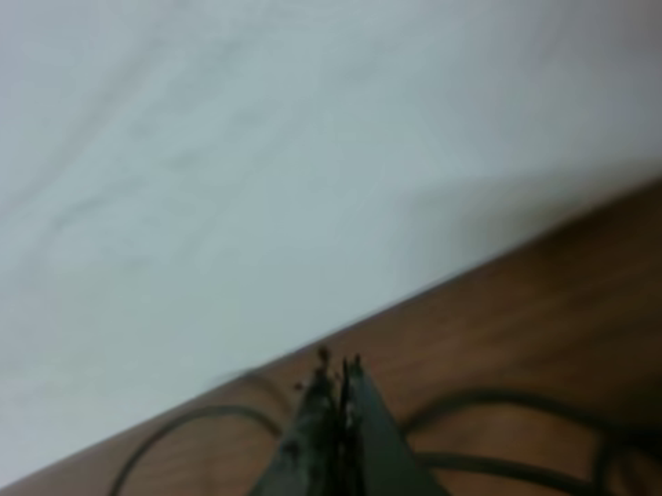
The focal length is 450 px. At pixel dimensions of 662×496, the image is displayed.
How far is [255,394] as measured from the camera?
256 millimetres

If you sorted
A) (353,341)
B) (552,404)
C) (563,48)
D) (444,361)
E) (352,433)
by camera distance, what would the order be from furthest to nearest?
1. (353,341)
2. (444,361)
3. (552,404)
4. (563,48)
5. (352,433)

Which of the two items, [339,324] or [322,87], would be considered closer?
[322,87]

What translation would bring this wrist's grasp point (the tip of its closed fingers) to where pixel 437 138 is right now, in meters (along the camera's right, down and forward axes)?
(0.040, -0.073, 0.063)

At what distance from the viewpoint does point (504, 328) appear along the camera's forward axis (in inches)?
7.15

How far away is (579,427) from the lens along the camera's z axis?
0.151 meters

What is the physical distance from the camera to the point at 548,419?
158mm

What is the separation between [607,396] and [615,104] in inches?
3.88

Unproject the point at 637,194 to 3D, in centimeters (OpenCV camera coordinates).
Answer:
(11.6, -2.0, 17.1)

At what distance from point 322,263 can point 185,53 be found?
10.3 centimetres

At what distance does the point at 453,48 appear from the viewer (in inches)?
5.31

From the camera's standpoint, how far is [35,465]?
363 millimetres

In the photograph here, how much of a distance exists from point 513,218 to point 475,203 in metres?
0.020

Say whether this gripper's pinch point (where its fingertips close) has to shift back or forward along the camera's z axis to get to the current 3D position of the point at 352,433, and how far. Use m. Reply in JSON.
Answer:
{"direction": "back", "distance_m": 0.024}

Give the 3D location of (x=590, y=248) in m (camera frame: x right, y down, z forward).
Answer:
(0.100, 0.000, 0.173)

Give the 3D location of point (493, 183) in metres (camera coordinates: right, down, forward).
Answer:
(0.062, -0.025, 0.174)

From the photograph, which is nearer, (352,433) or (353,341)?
(352,433)

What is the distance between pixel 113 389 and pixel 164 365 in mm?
46

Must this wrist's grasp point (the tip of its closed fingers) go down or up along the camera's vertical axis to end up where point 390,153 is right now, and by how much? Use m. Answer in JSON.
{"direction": "up", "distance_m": 0.068}

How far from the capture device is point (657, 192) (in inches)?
6.55

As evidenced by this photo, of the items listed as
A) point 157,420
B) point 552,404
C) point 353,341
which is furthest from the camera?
point 157,420

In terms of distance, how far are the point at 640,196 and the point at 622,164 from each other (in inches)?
0.56

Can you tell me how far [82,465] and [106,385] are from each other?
13.2 cm

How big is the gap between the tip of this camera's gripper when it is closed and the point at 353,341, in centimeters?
13.4

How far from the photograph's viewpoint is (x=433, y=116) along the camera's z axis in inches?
5.96

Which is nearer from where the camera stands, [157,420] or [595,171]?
[595,171]

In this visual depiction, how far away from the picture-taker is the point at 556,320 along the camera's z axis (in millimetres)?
170
